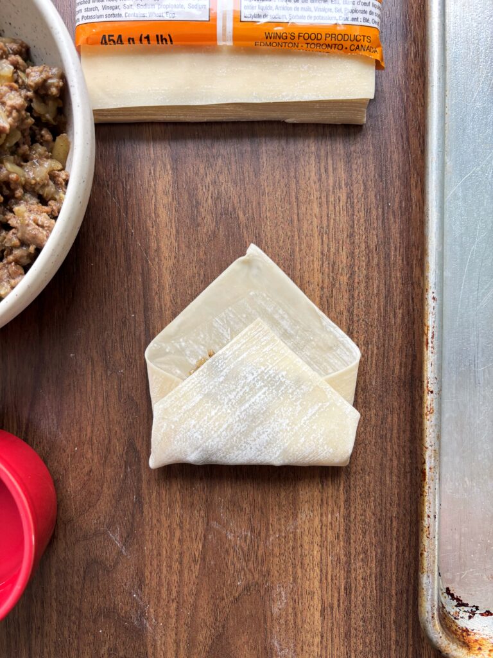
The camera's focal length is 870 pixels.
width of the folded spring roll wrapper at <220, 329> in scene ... 11.6 cm.
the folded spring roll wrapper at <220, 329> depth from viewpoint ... 51.0 cm.
